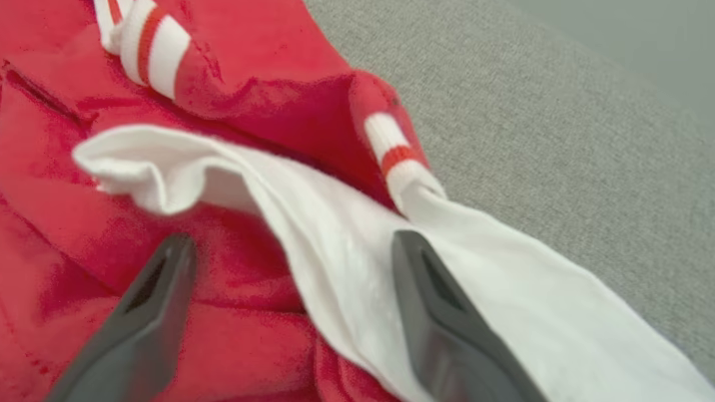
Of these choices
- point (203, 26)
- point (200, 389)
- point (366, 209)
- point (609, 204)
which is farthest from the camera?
point (609, 204)

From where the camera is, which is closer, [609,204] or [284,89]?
[284,89]

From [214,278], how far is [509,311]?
6.5 centimetres

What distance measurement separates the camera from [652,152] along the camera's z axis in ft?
0.843

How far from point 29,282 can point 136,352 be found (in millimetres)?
46

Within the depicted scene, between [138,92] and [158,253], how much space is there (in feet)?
0.190

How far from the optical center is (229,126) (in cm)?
13.0

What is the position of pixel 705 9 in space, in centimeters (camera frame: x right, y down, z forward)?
(31.9, -17.8, 50.7)

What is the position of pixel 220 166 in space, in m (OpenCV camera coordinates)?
(-0.031, -0.008, 0.108)

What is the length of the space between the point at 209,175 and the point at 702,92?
0.592 meters

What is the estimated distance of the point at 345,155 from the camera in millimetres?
127

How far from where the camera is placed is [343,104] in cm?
11.8

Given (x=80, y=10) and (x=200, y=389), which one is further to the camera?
(x=80, y=10)

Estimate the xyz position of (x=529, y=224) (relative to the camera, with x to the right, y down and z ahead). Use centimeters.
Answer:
(6.4, 0.9, 19.8)

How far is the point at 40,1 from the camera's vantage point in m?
0.164

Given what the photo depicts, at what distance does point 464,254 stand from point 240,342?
5.3cm

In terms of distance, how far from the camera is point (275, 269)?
0.115 metres

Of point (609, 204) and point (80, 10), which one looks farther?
point (609, 204)

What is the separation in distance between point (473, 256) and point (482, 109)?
128mm

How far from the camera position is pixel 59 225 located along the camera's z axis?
104 millimetres

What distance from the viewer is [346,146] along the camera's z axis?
0.125 m

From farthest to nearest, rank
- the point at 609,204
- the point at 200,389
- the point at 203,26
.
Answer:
the point at 609,204 → the point at 203,26 → the point at 200,389

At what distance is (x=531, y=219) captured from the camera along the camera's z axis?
0.200m
